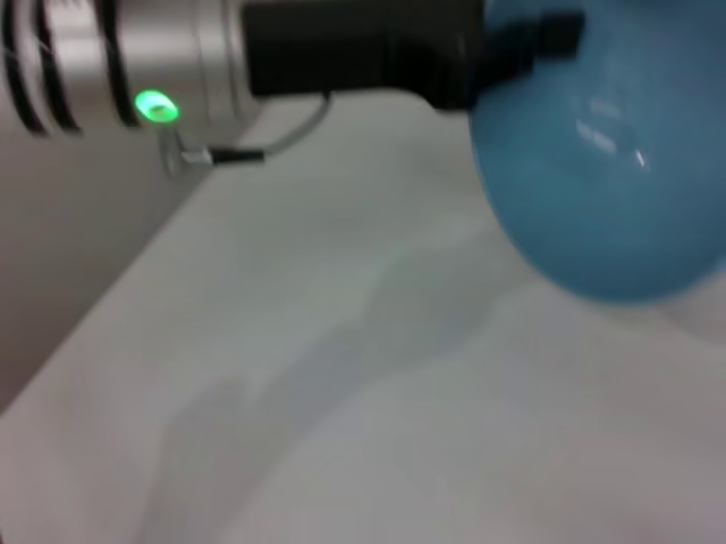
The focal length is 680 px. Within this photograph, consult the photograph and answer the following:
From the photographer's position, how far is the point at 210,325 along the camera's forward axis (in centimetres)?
59.3

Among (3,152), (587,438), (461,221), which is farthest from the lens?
(3,152)

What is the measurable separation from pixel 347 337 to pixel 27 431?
0.38 m

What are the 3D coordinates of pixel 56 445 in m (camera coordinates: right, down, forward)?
(-0.281, 0.154, 0.619)

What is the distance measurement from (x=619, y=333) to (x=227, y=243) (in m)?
0.41

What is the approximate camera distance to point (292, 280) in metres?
0.56

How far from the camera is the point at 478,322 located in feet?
1.39

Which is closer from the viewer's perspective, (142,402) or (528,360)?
(528,360)

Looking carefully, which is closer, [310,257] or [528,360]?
[528,360]

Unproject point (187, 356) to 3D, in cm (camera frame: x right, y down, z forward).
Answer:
(-15.5, 7.0, 58.3)

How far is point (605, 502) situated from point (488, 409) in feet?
0.27

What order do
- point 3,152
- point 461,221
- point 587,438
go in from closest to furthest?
point 587,438 → point 461,221 → point 3,152

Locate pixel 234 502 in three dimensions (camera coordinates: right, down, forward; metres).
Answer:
(-0.089, 0.149, 0.450)

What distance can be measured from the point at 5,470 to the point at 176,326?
21.6cm

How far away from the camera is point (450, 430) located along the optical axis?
0.39 m

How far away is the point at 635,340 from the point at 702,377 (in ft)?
0.13

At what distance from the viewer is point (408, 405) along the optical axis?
1.361ft

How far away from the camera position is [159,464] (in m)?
0.52

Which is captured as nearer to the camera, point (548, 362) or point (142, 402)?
point (548, 362)

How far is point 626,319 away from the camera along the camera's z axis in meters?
0.37

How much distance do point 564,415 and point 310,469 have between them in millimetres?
164

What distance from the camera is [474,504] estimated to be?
13.84 inches

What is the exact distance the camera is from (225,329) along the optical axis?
57.7 centimetres
